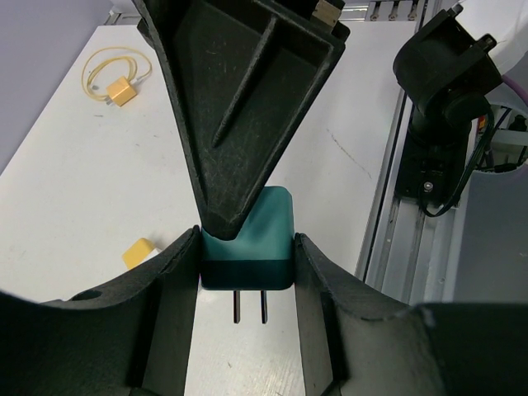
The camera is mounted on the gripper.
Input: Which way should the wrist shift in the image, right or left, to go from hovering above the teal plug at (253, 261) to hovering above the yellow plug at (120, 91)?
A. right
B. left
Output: B. left
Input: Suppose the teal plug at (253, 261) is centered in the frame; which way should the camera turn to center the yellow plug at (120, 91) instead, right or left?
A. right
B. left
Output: B. left
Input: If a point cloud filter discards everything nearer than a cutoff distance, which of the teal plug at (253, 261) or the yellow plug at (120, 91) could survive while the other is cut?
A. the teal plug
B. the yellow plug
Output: B. the yellow plug
